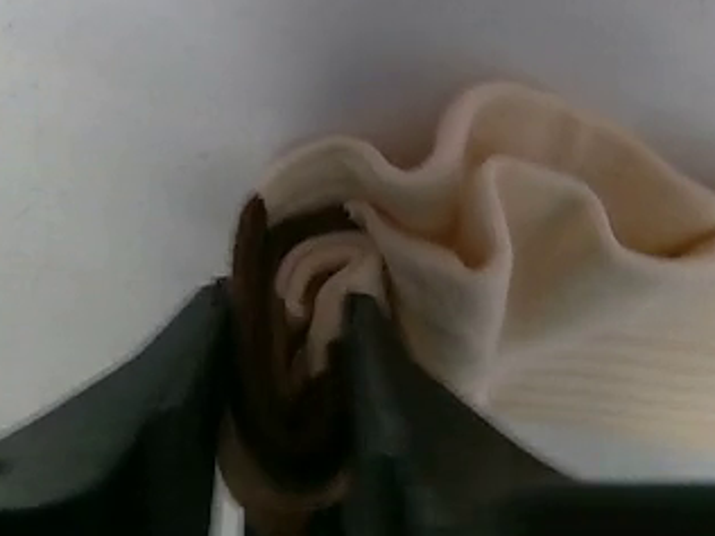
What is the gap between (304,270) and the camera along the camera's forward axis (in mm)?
151

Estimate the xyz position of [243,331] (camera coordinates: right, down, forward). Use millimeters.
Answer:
(-18, 10, 142)

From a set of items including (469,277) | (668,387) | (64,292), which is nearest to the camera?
(469,277)

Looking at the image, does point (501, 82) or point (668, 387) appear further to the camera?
point (668, 387)

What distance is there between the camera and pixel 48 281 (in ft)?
0.56

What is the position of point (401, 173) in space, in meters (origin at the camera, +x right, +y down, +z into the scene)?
(0.007, -0.016, 0.148)

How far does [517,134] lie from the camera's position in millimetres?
148

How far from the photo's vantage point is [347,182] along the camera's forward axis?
0.492 ft

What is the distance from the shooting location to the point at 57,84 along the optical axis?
5.44 inches

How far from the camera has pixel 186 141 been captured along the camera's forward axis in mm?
148

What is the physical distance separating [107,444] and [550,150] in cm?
9.5

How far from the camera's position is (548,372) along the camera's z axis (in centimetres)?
19.0

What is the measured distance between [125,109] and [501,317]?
76mm

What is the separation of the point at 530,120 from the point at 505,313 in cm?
3.7

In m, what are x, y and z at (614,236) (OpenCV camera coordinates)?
(0.046, -0.006, 0.160)

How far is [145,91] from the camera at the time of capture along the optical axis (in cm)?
14.0

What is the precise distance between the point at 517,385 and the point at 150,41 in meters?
0.11

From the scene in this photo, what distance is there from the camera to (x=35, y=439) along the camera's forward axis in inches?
3.32

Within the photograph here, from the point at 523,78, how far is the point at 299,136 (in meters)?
0.04

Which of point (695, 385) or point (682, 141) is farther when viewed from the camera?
point (695, 385)

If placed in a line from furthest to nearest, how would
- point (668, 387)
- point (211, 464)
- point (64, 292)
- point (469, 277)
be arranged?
1. point (668, 387)
2. point (64, 292)
3. point (469, 277)
4. point (211, 464)

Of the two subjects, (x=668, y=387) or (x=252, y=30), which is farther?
(x=668, y=387)

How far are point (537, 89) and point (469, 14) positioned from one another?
19 mm
